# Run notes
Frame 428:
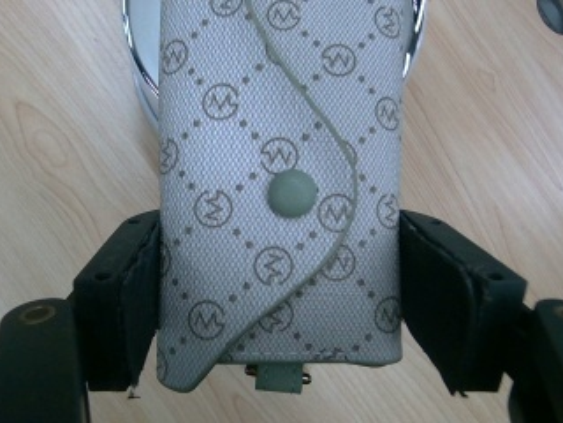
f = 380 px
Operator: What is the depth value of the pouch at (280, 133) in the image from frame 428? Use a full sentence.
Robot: From the lens, the pouch at (280, 133) in the image from frame 428 is about 8.5 cm away.
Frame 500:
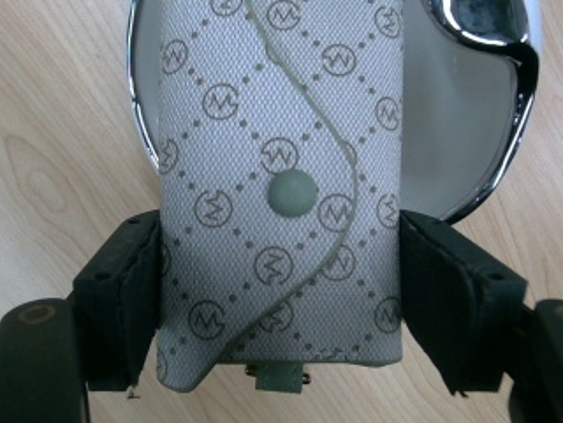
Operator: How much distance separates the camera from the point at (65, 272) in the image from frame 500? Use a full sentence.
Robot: Measured from the camera, the point at (65, 272) in the image from frame 500 is 18.9 cm away.
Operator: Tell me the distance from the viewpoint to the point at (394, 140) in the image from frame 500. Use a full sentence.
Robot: From where the picture was taken, the point at (394, 140) in the image from frame 500 is about 9.0 cm away.
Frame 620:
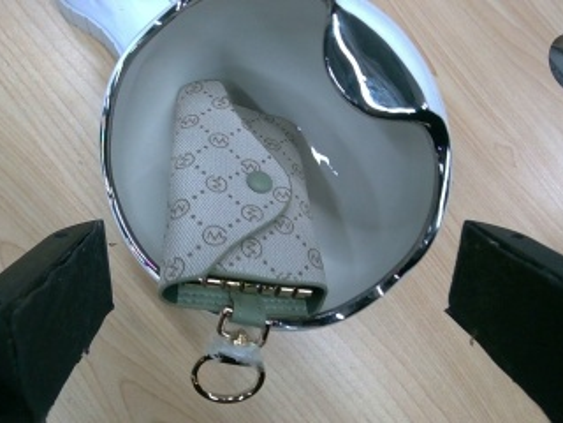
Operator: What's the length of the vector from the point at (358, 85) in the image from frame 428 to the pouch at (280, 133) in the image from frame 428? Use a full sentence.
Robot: The segment joining the point at (358, 85) in the image from frame 428 and the pouch at (280, 133) in the image from frame 428 has a length of 2.1 cm.
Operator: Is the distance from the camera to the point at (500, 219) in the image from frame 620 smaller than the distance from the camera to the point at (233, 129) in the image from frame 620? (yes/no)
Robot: No
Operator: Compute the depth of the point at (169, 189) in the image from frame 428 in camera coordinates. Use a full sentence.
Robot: By my estimate, the point at (169, 189) in the image from frame 428 is 8.5 cm from the camera.
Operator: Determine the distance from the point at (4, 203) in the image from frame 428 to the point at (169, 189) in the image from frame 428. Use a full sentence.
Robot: distance from the point at (4, 203) in the image from frame 428 to the point at (169, 189) in the image from frame 428 is roughly 17.6 cm
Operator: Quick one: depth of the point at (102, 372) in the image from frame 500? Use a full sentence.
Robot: Measured from the camera, the point at (102, 372) in the image from frame 500 is 6.7 cm away.
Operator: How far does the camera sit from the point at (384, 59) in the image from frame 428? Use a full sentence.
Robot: From the lens, the point at (384, 59) in the image from frame 428 is about 8.9 cm away.
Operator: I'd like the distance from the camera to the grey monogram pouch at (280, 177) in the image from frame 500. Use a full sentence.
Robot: The distance from the camera to the grey monogram pouch at (280, 177) in the image from frame 500 is 8.4 cm.
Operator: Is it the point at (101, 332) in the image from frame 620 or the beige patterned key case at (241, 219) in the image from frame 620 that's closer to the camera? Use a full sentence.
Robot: The point at (101, 332) in the image from frame 620 and the beige patterned key case at (241, 219) in the image from frame 620 differ in depth, and the closer of them is the beige patterned key case at (241, 219) in the image from frame 620.
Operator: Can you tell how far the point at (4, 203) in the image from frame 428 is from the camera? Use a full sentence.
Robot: From where the picture was taken, the point at (4, 203) in the image from frame 428 is about 20.2 cm away.
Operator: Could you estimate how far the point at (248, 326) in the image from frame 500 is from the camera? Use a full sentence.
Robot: Measured from the camera, the point at (248, 326) in the image from frame 500 is 8.5 cm away.
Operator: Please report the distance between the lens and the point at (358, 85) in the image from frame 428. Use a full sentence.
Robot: The range from the camera to the point at (358, 85) in the image from frame 428 is 8.7 cm.
